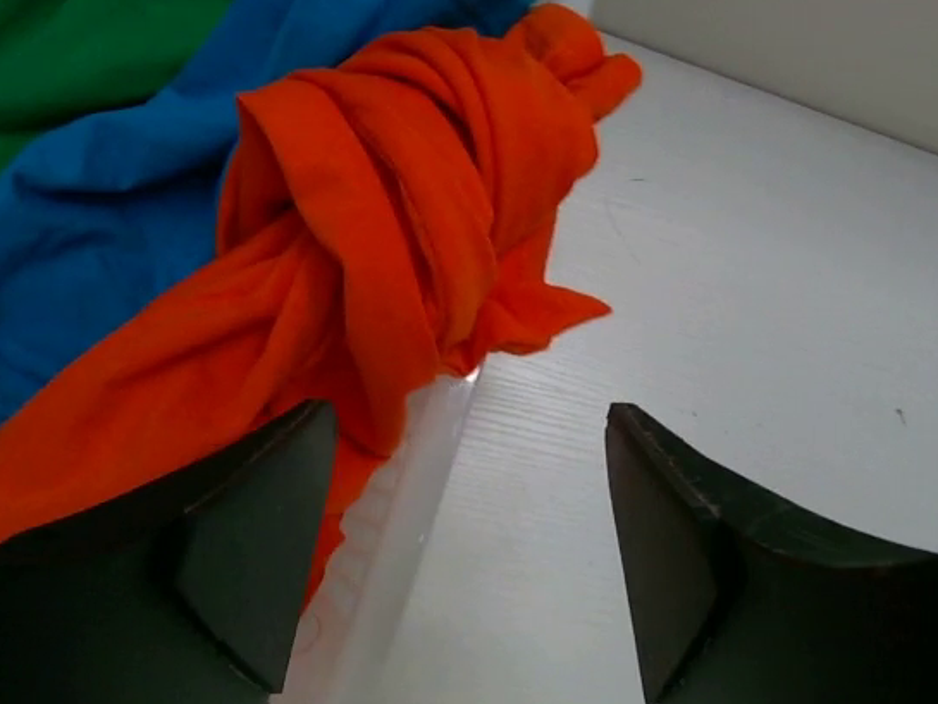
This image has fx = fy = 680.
Of the two objects the tray at [410, 517] and the green t-shirt at [109, 7], the farther one from the fingertips is the green t-shirt.
The blue t-shirt at [109, 214] and the twisted orange t-shirt at [401, 214] differ in distance from the gripper's fingertips, and the closer object is the twisted orange t-shirt.
